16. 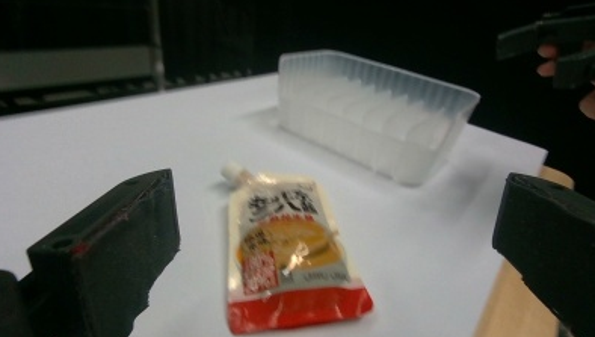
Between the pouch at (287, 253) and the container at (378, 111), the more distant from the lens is the container.
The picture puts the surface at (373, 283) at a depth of 24.2 cm.
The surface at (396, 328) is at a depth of 21.2 cm.
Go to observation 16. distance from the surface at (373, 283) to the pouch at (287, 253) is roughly 7.0 cm
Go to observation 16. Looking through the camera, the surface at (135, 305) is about 7.4 cm away.
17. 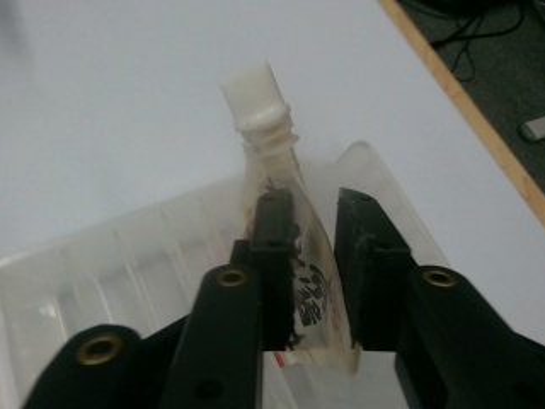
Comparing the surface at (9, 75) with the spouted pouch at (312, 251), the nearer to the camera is the spouted pouch at (312, 251).
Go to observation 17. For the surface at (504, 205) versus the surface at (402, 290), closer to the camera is the surface at (402, 290).
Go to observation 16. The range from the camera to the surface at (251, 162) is 37.0 cm.
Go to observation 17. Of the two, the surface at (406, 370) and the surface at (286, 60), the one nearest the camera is the surface at (406, 370).
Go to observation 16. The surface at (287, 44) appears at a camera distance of 149.5 cm.
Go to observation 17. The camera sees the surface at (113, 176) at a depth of 27.3 cm.
